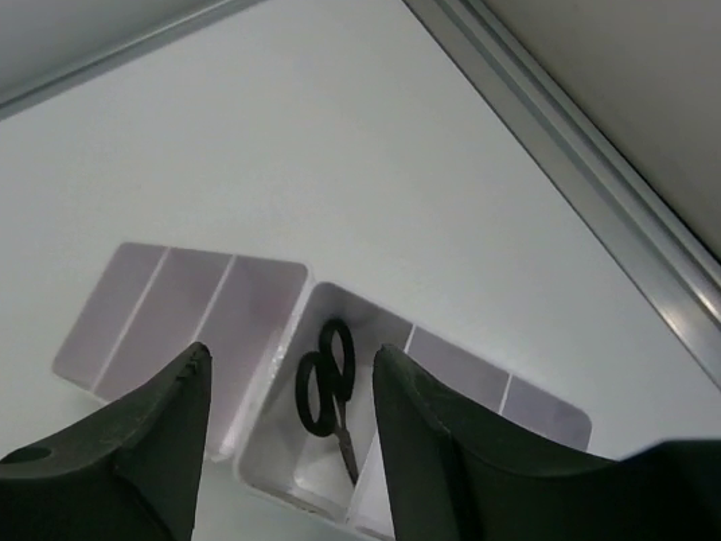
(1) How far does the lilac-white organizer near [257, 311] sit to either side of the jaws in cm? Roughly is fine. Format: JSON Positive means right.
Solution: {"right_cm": -2}
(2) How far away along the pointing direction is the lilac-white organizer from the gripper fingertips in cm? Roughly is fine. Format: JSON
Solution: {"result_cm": 10}
